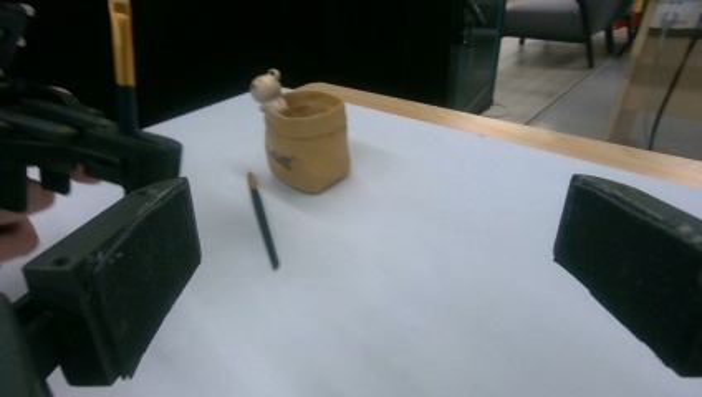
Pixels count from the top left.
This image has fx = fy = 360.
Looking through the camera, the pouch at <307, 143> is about 310 mm away.
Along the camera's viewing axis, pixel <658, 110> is 1224 mm out.
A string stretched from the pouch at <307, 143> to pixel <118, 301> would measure 257 mm.
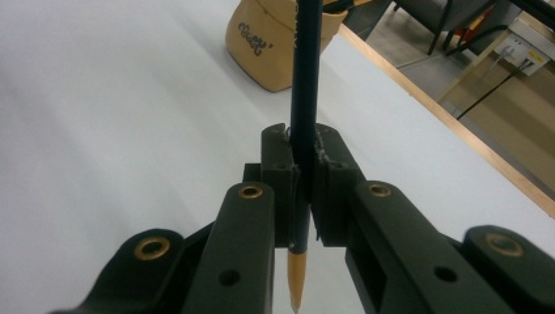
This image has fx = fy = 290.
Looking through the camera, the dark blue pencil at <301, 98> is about 93 mm away.
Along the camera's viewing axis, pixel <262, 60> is 228 mm out.
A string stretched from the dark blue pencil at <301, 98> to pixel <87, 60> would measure 173 mm.
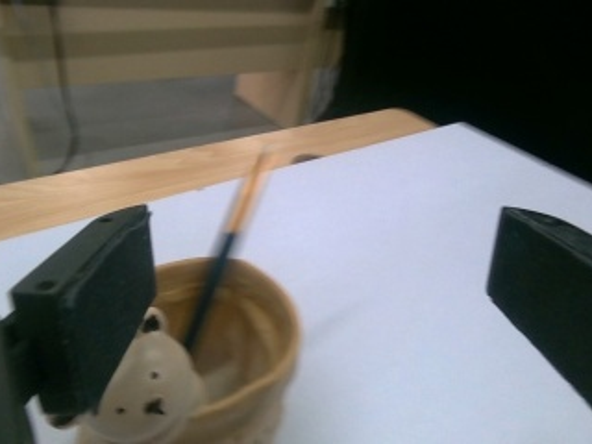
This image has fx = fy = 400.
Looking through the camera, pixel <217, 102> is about 2212 mm away.
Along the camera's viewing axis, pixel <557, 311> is 78 mm out.
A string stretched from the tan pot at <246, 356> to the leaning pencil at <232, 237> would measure 53 mm.
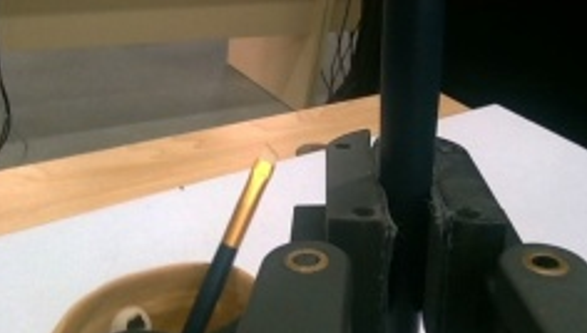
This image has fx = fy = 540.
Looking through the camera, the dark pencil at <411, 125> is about 80 mm away.
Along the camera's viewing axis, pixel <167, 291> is 205 mm out.
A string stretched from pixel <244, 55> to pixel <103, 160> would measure 1961 mm.
